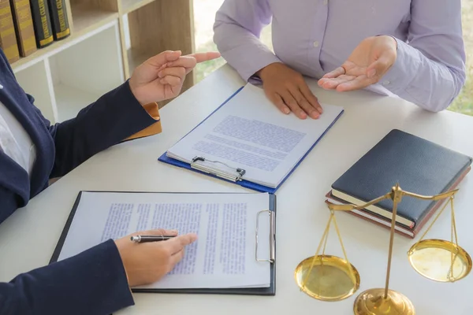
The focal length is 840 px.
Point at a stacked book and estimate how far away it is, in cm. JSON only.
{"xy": [406, 172], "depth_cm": 120.6}
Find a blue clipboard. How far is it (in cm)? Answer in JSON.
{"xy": [243, 181], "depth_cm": 125.5}
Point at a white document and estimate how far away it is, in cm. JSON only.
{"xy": [184, 216], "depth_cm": 118.5}
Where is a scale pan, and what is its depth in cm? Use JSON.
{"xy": [327, 278], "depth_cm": 108.2}
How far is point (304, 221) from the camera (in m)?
1.178
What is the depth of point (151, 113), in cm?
136.8
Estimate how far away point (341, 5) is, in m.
1.468
